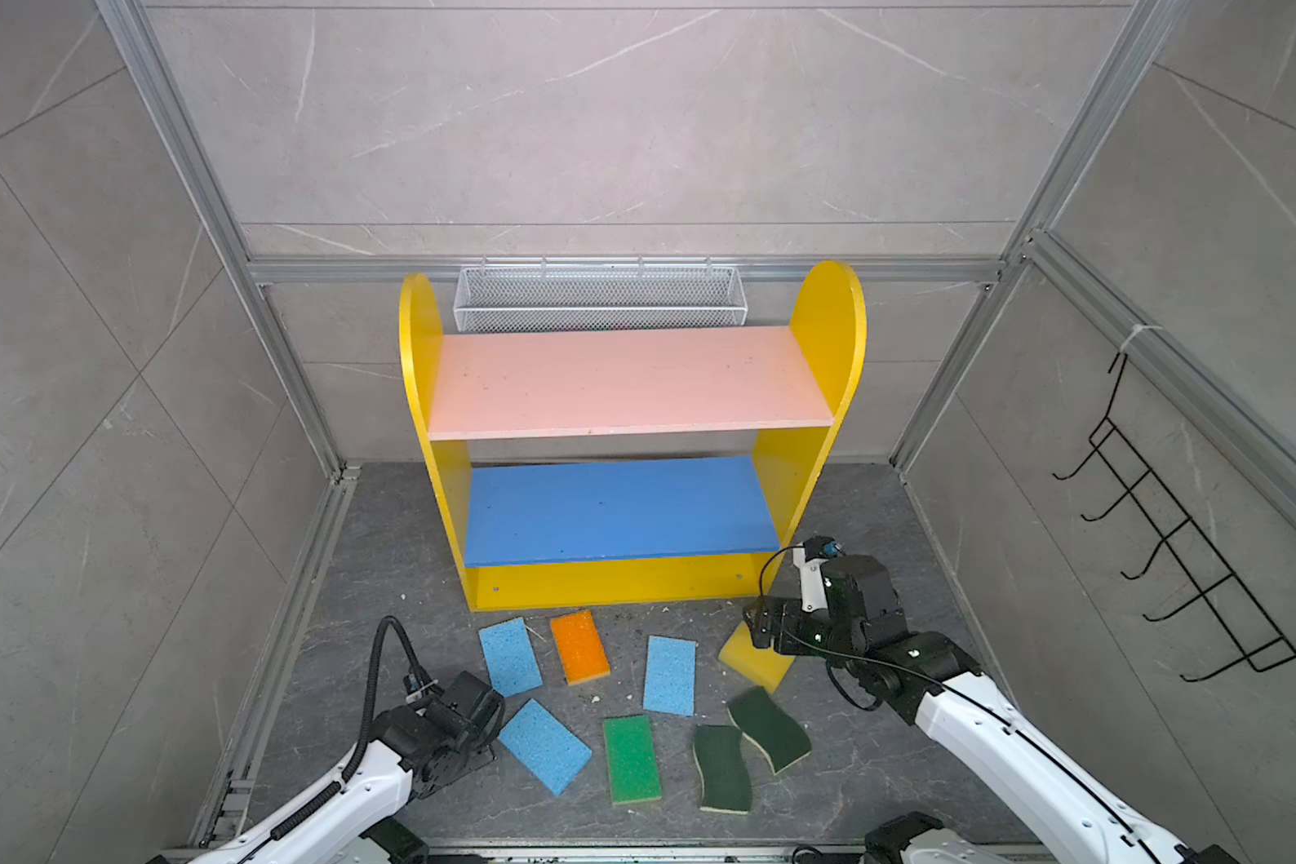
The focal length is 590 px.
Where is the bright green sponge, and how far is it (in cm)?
(634, 771), 82.7 cm
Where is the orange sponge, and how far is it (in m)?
(584, 655), 0.944 m
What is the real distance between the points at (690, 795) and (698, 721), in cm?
10.7
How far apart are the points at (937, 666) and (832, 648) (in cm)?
12.0
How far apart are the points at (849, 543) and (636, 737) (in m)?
0.55
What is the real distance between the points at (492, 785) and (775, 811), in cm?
39.2
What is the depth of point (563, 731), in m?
0.87
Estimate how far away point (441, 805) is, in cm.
81.7
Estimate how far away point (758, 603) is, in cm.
74.0
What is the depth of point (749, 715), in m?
0.88
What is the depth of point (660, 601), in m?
1.02
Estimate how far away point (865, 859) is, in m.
0.68
